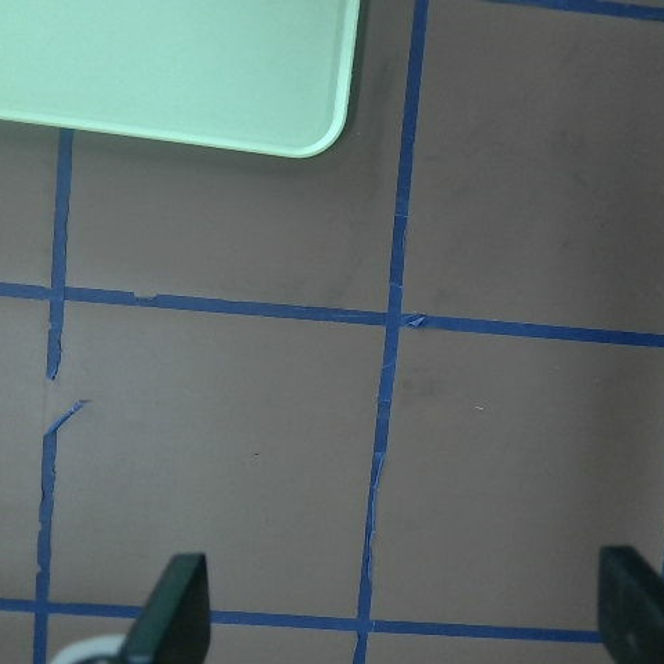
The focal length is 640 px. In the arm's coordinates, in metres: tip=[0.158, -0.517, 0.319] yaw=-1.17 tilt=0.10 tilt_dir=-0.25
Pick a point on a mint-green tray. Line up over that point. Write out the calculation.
Mint-green tray: pixel (240, 75)
Going straight down, the gripper lands at: (346, 401)
Error right in the image ~ -0.070 m
Error up in the image ~ 0.233 m
Image right, in the arm's axes = (cos(yaw), sin(yaw)) = (cos(-1.17), sin(-1.17)) = (0.390, -0.921)
Image up, in the arm's axes = (-sin(yaw), cos(yaw)) = (0.921, 0.390)
Move = error right * image right + error up * image up = -0.070 * (0.390, -0.921) + 0.233 * (0.921, 0.390) = (0.187, 0.155) m
Target = tip + move = (0.158, -0.517) + (0.187, 0.155) = (0.345, -0.362) m
Distance to move = sqrt(0.187**2 + 0.155**2) = 0.243 m
Lined up to begin with (within 0.02 m)? 0.243 >= 0.02, so no
